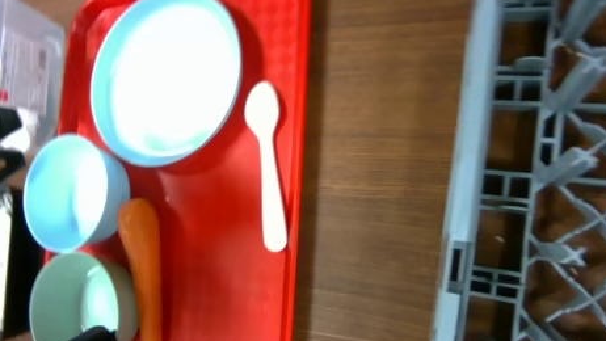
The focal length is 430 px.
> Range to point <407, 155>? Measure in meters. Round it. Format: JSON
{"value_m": 0.36}
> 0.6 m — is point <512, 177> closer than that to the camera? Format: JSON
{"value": true}
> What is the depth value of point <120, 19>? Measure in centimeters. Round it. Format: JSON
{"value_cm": 46}
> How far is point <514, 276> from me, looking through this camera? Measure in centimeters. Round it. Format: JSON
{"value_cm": 30}
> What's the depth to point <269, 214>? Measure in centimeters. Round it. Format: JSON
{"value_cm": 38}
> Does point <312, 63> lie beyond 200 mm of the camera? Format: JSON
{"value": true}
